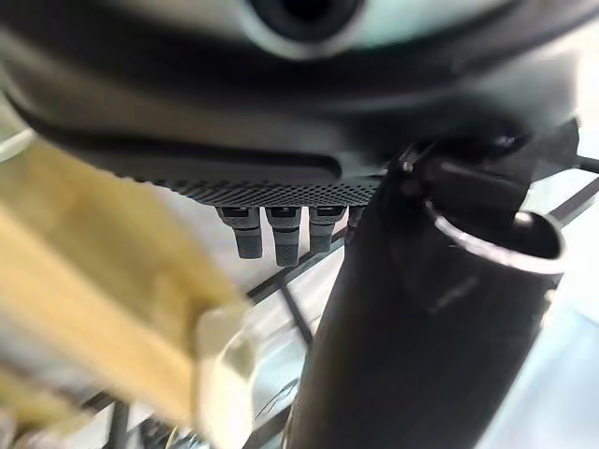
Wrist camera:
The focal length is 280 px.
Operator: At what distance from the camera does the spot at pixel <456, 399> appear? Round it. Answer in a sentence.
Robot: The spot at pixel <456, 399> lies at roughly 6 centimetres from the camera.
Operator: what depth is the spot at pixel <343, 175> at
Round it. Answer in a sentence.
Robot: In this image, the depth of the spot at pixel <343, 175> is roughly 7 centimetres.
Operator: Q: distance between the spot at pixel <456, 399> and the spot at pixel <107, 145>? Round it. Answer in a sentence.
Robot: In the real scene, the spot at pixel <456, 399> and the spot at pixel <107, 145> are separated by 9 centimetres, point to point.
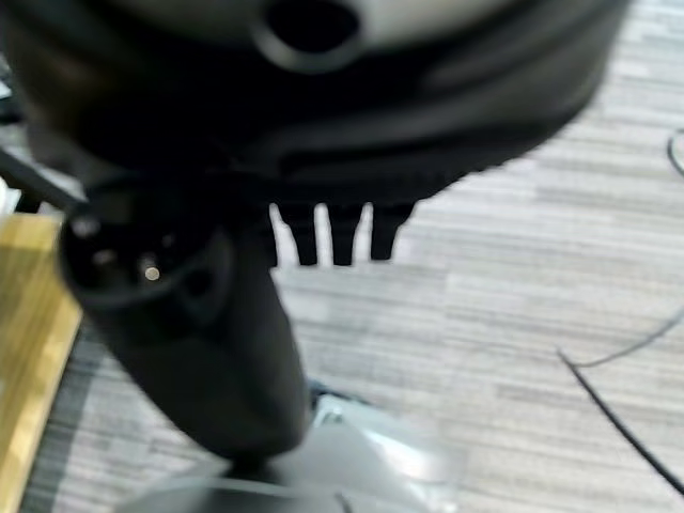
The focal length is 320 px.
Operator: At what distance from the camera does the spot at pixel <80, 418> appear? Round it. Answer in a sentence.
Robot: The spot at pixel <80, 418> lies at roughly 55 centimetres from the camera.
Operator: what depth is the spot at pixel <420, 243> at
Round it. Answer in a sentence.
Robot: In this image, the depth of the spot at pixel <420, 243> is roughly 60 centimetres.
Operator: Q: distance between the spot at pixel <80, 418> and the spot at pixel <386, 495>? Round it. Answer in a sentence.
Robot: In the real scene, the spot at pixel <80, 418> and the spot at pixel <386, 495> are separated by 66 centimetres, point to point.
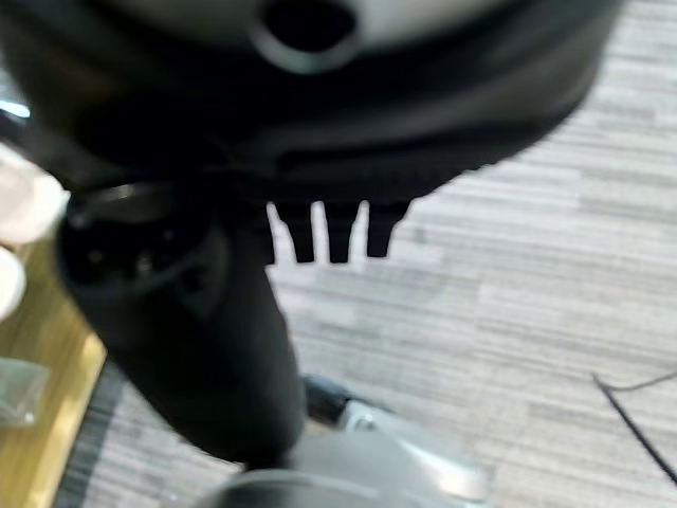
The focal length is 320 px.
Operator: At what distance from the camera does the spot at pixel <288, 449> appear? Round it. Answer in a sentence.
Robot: The spot at pixel <288, 449> lies at roughly 13 centimetres from the camera.
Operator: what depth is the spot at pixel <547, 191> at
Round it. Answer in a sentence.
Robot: In this image, the depth of the spot at pixel <547, 191> is roughly 59 centimetres.
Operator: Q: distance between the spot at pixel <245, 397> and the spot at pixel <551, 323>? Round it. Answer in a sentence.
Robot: In the real scene, the spot at pixel <245, 397> and the spot at pixel <551, 323> are separated by 57 centimetres, point to point.
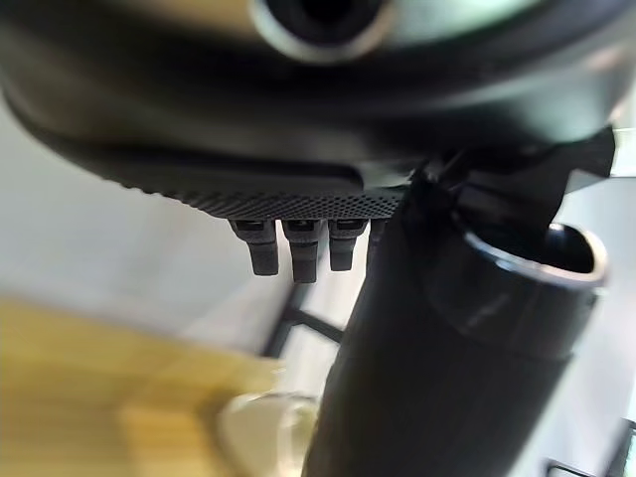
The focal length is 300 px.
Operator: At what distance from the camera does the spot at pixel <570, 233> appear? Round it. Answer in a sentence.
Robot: The spot at pixel <570, 233> lies at roughly 6 centimetres from the camera.
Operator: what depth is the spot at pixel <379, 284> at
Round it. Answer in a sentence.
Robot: In this image, the depth of the spot at pixel <379, 284> is roughly 7 centimetres.
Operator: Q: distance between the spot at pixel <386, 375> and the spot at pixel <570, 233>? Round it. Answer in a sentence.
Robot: In the real scene, the spot at pixel <386, 375> and the spot at pixel <570, 233> are separated by 5 centimetres, point to point.
